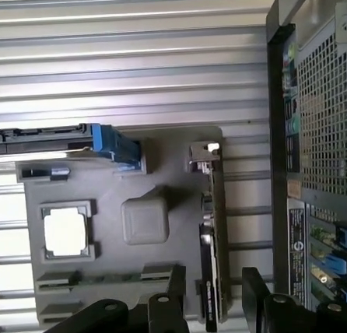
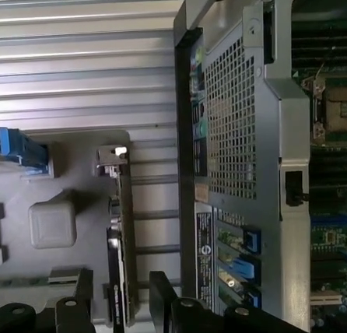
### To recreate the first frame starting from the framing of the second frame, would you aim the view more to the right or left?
left

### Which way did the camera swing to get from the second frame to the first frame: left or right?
left

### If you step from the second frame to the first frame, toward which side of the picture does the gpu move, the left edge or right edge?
right edge

